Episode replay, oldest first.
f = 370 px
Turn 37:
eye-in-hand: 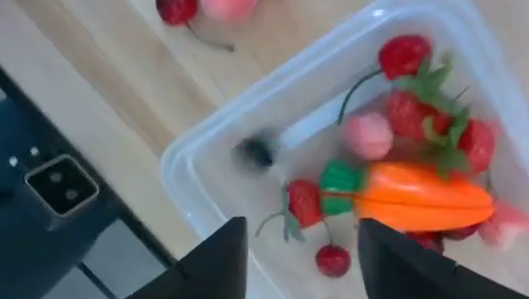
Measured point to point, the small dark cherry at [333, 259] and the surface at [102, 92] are 0.21 m apart.
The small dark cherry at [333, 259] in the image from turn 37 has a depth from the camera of 0.25 m.
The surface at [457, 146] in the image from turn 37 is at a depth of 0.17 m.
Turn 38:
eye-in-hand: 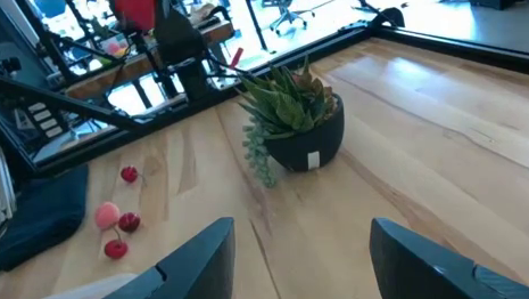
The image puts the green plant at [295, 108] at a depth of 0.36 m.
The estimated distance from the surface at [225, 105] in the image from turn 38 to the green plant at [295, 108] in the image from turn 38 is 0.37 m.
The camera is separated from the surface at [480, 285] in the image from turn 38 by 0.06 m.
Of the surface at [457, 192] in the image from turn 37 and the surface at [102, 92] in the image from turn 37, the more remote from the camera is the surface at [102, 92] in the image from turn 37.
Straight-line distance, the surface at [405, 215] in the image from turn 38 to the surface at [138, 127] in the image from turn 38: 0.56 m.
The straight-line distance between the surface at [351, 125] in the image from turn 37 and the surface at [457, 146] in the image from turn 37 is 0.06 m.
